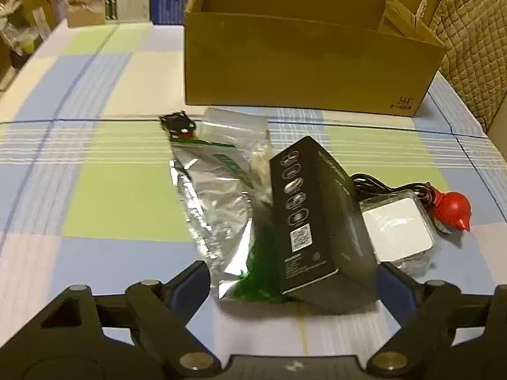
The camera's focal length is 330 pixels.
Query: Should I tell someone to clear more table space for the cardboard box @ [267, 39] than for the tall black box @ [326, 256]?
Result: Yes
Query: From one position equally far from both, which of the cardboard box @ [267, 39] or the tall black box @ [326, 256] would still fit entirely in the frame at a tighter zoom?
Result: The tall black box
